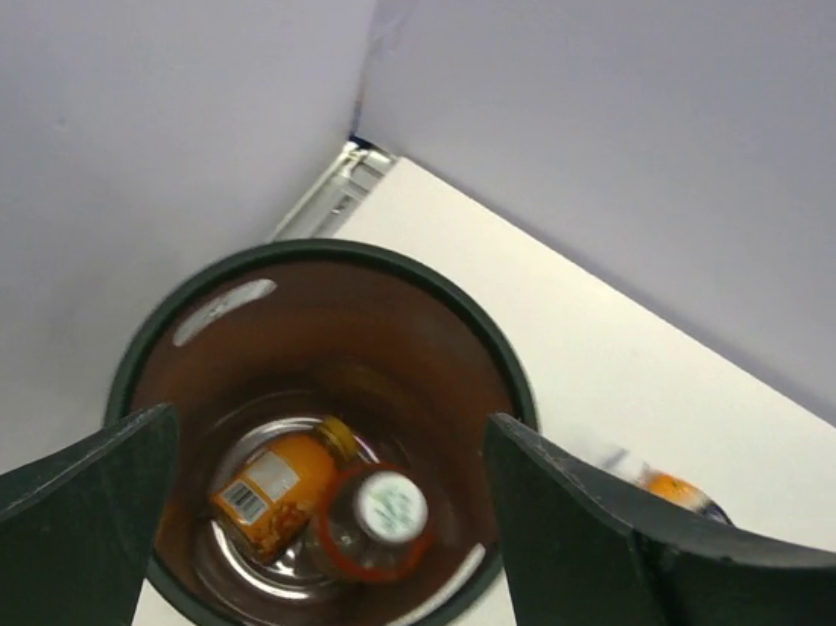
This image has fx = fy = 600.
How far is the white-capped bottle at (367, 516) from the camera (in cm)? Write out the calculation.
True span ~ 5.5 cm
Endpoints: (367, 465), (367, 581)
Span in the image = 581 - 465 = 116 px
Depth = focal length * true span / span in the image = 600 * 5.5 / 116 = 28.4 cm
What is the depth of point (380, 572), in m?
0.284
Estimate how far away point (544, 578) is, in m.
0.103
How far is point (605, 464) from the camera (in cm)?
53.3
